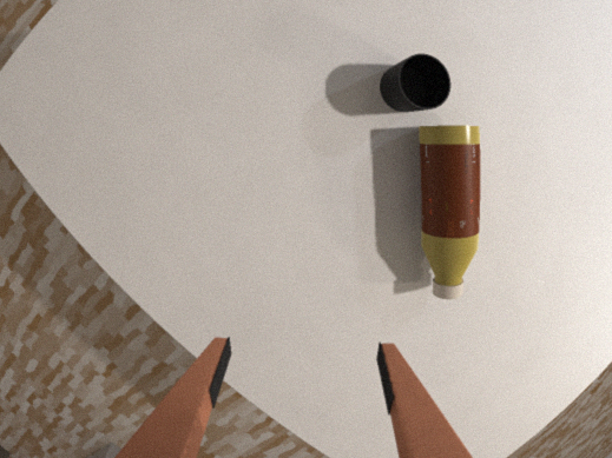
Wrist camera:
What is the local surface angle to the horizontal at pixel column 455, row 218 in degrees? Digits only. 20
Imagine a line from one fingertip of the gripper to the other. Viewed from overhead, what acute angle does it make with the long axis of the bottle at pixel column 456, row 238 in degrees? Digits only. 83
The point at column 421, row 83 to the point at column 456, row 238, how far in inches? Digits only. 6
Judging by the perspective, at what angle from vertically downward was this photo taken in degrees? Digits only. 16
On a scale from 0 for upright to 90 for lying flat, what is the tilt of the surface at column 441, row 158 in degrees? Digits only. 45
